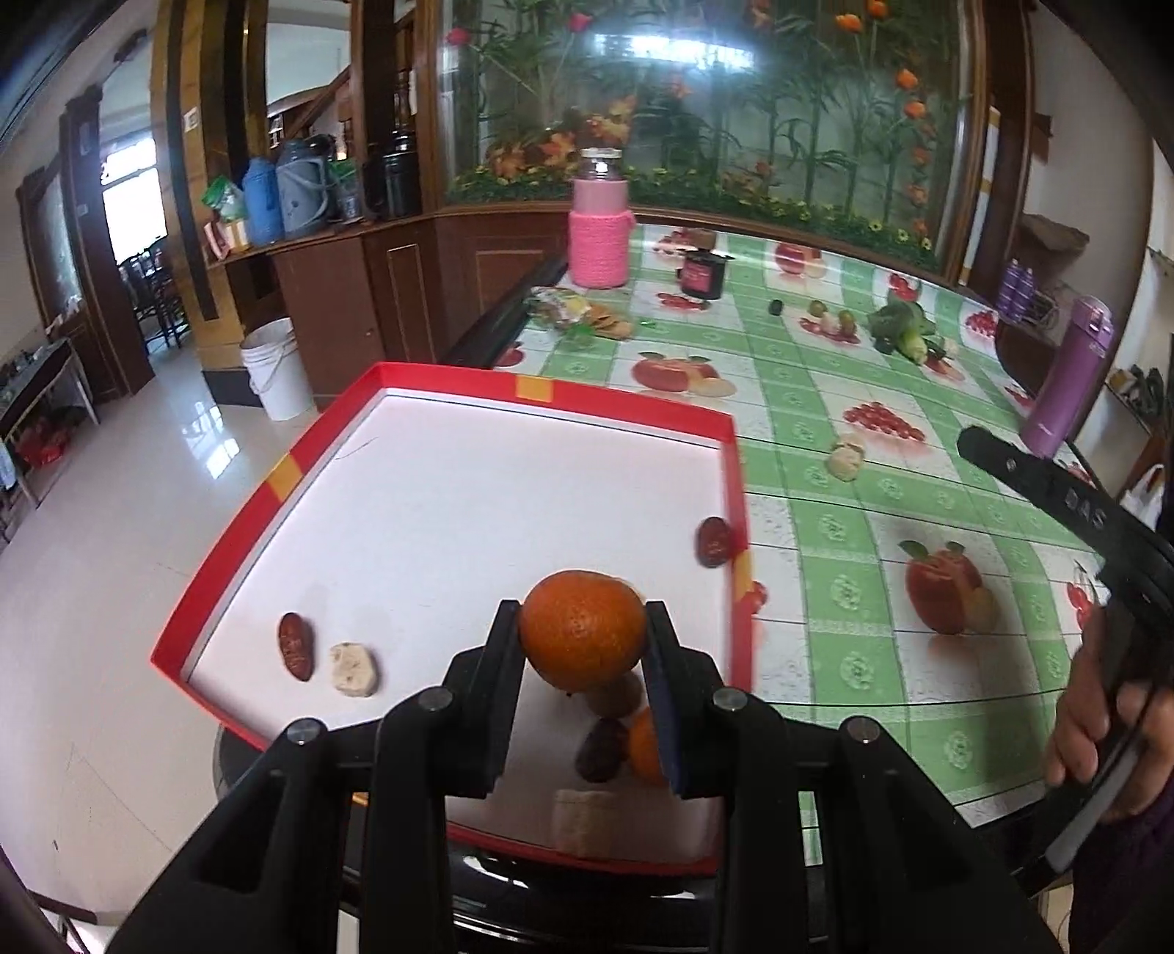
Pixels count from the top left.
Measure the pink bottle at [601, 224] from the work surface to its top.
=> About 0.174m
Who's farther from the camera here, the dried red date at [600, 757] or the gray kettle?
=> The gray kettle
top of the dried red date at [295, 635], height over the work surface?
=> About 0.028m
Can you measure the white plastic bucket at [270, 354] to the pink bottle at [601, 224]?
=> About 1.596m
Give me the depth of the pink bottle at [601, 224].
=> About 0.472m
